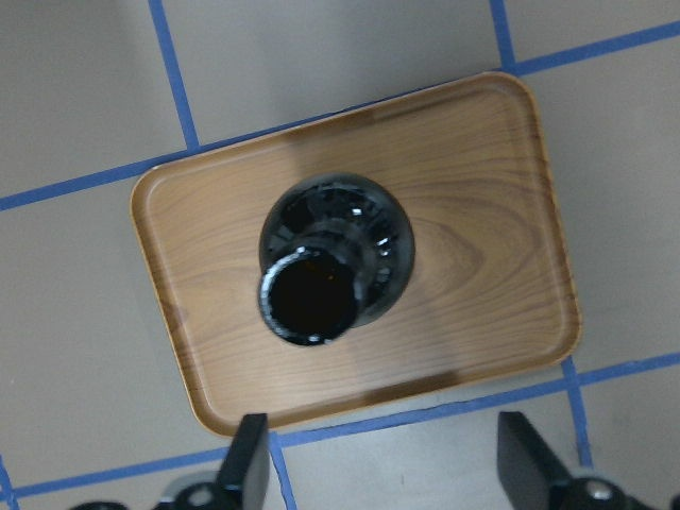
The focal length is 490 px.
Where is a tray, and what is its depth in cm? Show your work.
Position in the image: (487, 308)
Endpoints: (163, 313), (556, 208)
Size in pixels = sqrt((556 - 163)^2 + (313 - 208)^2) = 407 px
Physical size ≈ 31.4 cm
Depth = focal length * physical size / size in pixels = 490 * 31.4 / 407 = 37.8 cm
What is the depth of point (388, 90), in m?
0.364
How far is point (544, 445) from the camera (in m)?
0.130
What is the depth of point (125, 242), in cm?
38.9
